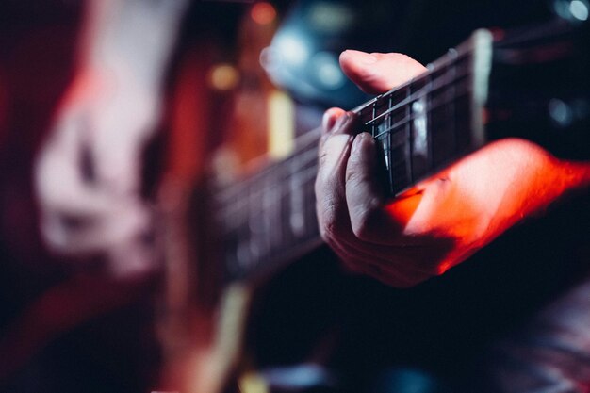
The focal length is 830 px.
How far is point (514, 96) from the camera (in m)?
0.660
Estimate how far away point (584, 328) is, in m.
0.947
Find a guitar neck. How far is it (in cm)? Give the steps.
Location: (399, 138)
Opposite edges: (223, 245), (568, 30)
Size in pixels = √((568 - 223)² + (245 - 30)²) = 407 px
True size ≈ 36.0 cm
Distance = focal length · true size / size in pixels = 830 · 36.0 / 407 = 73.4 cm
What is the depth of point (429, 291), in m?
1.105
